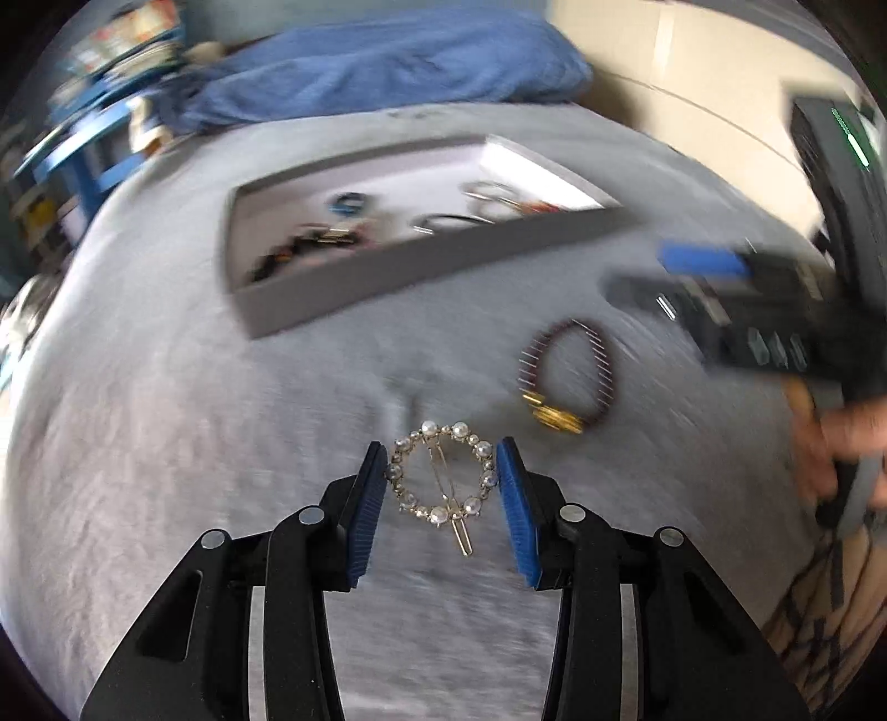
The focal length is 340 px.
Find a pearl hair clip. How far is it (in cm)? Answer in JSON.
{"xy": [450, 512], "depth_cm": 11.2}
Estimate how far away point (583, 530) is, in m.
0.07
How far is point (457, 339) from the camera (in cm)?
18.1
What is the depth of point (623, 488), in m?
0.13
